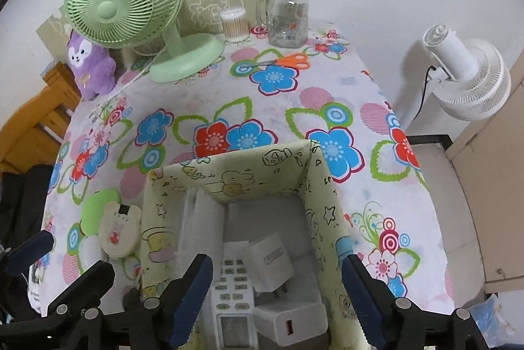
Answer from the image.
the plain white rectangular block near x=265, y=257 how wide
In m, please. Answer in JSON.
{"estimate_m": 0.041}
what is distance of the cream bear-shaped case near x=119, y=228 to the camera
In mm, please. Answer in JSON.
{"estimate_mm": 249}
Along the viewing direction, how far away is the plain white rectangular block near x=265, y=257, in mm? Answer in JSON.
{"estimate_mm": 193}
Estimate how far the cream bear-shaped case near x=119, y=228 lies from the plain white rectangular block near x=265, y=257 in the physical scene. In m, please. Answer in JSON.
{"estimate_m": 0.211}
